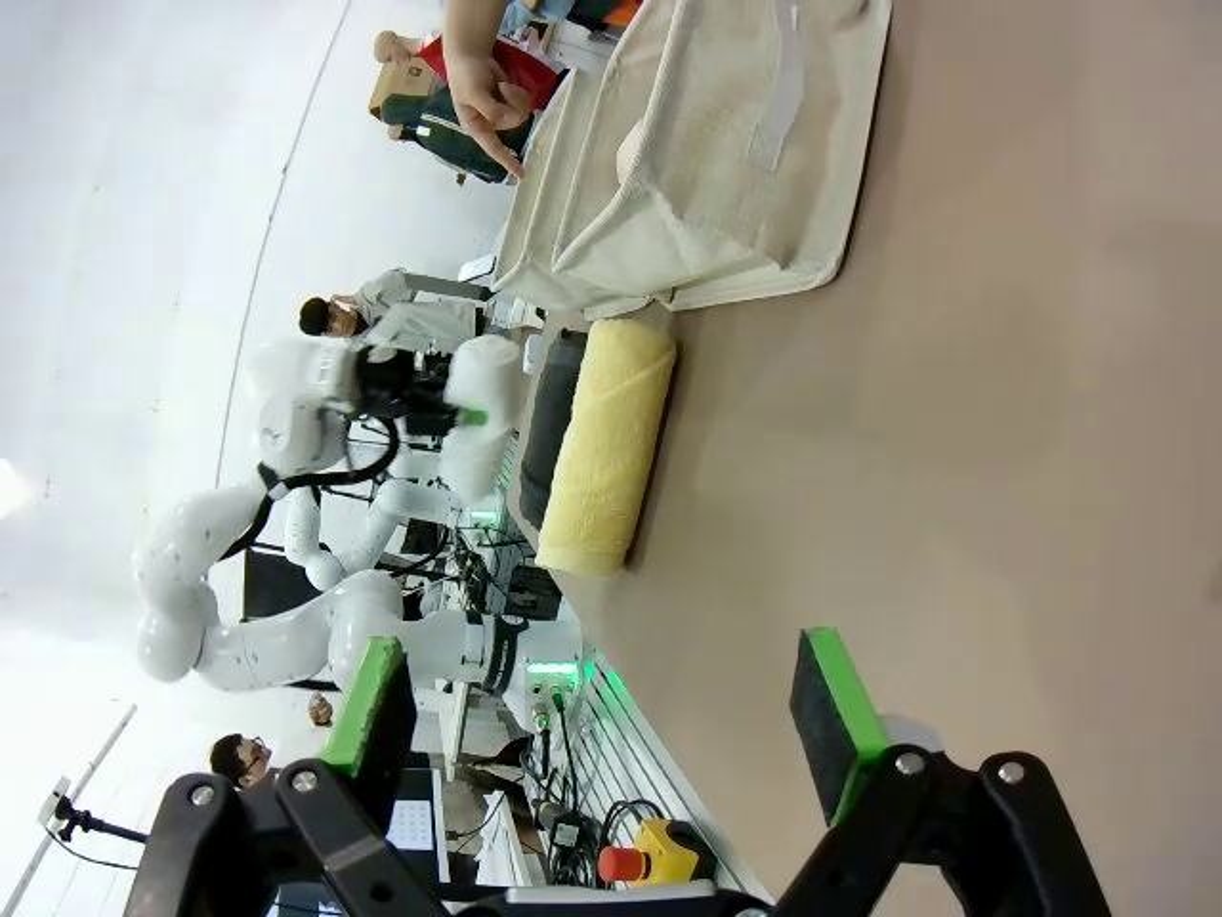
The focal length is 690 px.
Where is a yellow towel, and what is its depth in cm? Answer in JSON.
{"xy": [604, 459], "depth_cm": 55.6}
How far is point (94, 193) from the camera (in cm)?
340.2
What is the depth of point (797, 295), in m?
0.414
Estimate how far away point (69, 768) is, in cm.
255.5
